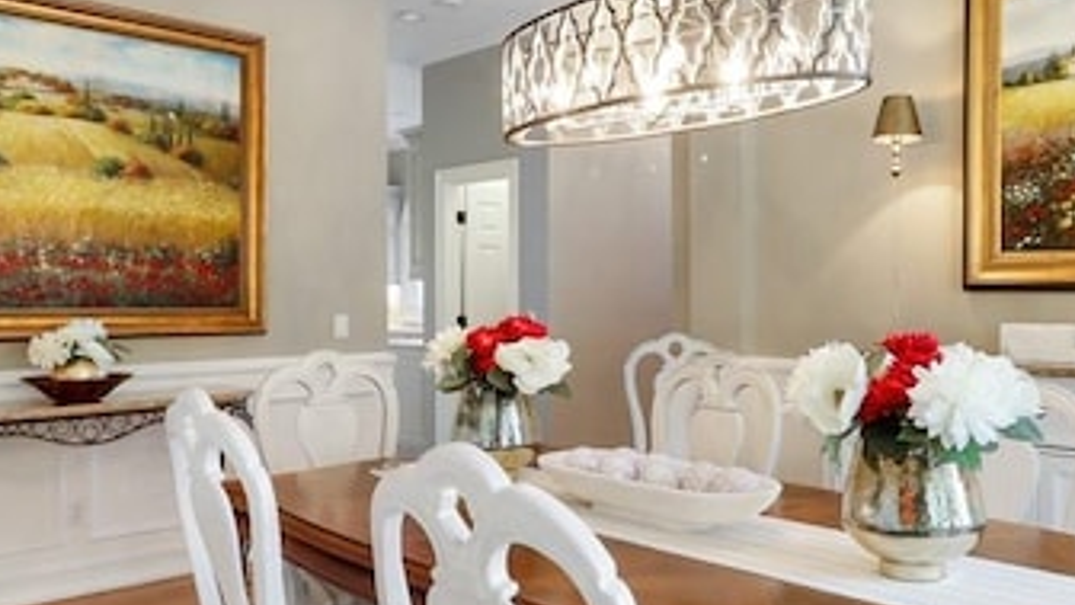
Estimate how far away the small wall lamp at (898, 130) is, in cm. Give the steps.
Endpoints: (907, 93), (893, 177)
Physical size ~ 32.3 cm
Size in the image = sqrt((907 - 893)**2 + (177 - 93)**2) = 85 px
Focal length ~ 960 px
Depth = focal length * physical size / size in the image = 960 * 32.3 / 85 = 364.8 cm
